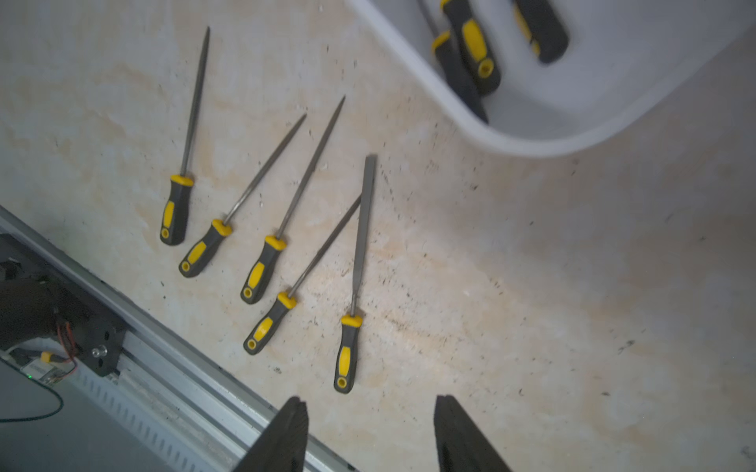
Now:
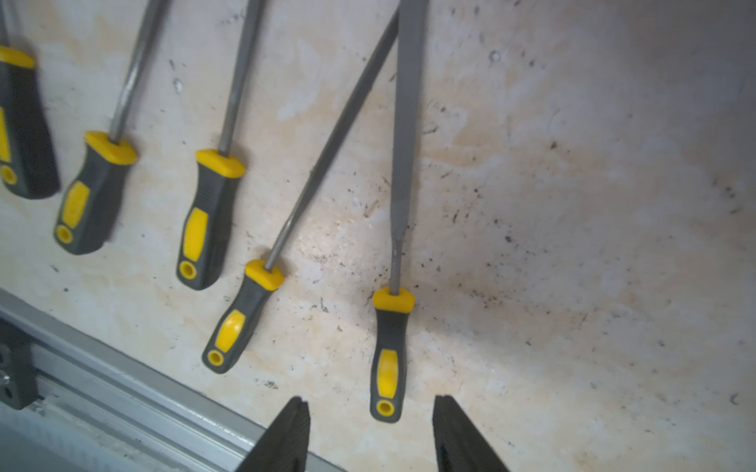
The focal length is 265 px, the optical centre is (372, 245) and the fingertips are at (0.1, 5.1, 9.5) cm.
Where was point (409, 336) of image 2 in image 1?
[359, 343]
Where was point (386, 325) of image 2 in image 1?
[347, 334]
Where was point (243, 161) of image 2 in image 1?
[286, 242]
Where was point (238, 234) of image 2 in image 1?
[275, 277]
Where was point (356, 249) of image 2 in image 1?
[336, 292]
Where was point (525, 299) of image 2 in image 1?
[417, 327]
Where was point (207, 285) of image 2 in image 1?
[254, 303]
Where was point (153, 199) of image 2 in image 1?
[233, 253]
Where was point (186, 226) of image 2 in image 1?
[252, 270]
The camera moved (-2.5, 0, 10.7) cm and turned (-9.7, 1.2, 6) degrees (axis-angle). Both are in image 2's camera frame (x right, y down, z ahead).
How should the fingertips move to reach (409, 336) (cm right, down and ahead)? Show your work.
Match in image 1: (359, 343)
Lens distortion: small
Corrected for the turn = (359, 343) rotated by (9.7, -1.2, -6) degrees = (362, 296)
Disparity in x = 362 − 409 = -47 px
Pixels from centre = 362 − 372 = -10 px
Depth = (focal length × move right − pixels from centre × move ahead) ÷ disparity = (265 × (-2.5) − (-10) × 10.7) ÷ (-47) = (-662.5 − (-107)) ÷ (-47) = -555.5 ÷ (-47) = 11.8 cm
Right of the camera ≈ 1.6 cm
Down from the camera ≈ 3.8 cm
From the fingertips = (right, down, depth) − fingertips = (1.6, 3.8, 11.8) − (0.1, 5.1, 9.5) = (1.5, -1.3, 2.3) cm
Between the fingers? no
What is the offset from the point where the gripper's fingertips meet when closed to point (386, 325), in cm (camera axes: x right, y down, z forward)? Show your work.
Match in image 1: (347, 334)
Lens distortion: small
Corrected for the turn = (347, 334) rotated by (9.7, -1.2, -6) degrees = (349, 289)
Disparity in x = 349 − 386 = -37 px
Pixels from centre = 349 − 372 = -23 px
Depth = (focal length × move right − pixels from centre × move ahead) ÷ disparity = (265 × (-2.5) − (-23) × 10.7) ÷ (-37) = (-662.5 − (-246.1)) ÷ (-37) = -416.4 ÷ (-37) = 11.3 cm
Right of the camera ≈ 0.6 cm
Down from the camera ≈ 3.1 cm
From the fingertips = (right, down, depth) − fingertips = (0.6, 3.1, 11.3) − (0.1, 5.1, 9.5) = (0.5, -2.0, 1.8) cm
Between the fingers? no
